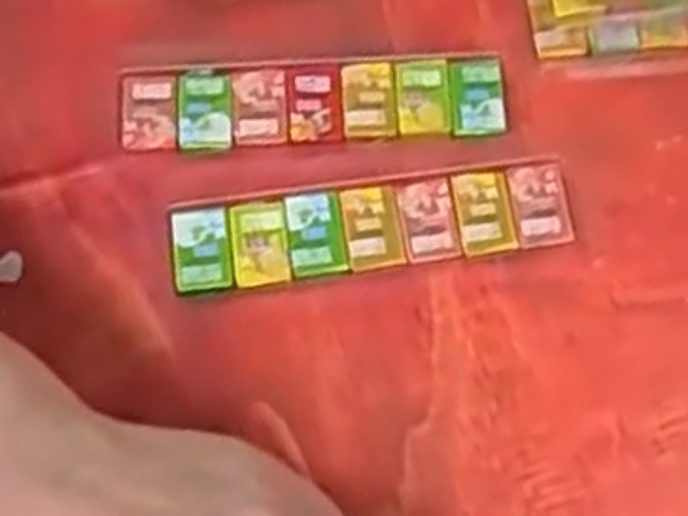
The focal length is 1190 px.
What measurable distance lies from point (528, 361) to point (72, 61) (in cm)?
17.2

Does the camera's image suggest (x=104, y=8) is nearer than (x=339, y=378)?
No

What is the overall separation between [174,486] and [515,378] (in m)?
0.120

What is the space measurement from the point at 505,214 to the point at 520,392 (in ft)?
0.176

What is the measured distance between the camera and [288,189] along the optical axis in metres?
0.361

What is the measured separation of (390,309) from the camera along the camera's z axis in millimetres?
354

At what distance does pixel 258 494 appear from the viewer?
274 millimetres

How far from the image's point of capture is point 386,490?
1.112ft

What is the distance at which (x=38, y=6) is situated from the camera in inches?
15.38

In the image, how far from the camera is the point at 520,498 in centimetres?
33.8

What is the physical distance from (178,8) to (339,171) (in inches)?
3.20

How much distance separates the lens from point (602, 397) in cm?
34.7

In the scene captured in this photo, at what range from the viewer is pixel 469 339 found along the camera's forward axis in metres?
0.352

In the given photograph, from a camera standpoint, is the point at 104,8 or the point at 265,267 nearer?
the point at 265,267

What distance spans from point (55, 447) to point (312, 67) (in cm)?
15.8

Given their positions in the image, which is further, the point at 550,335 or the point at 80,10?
the point at 80,10

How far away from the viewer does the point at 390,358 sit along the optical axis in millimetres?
351

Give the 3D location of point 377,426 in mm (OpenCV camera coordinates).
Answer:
(10, 49, 344)

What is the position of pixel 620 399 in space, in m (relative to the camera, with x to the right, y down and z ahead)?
(0.081, 0.042, 0.347)

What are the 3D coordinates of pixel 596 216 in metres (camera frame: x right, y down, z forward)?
(0.078, -0.013, 0.365)
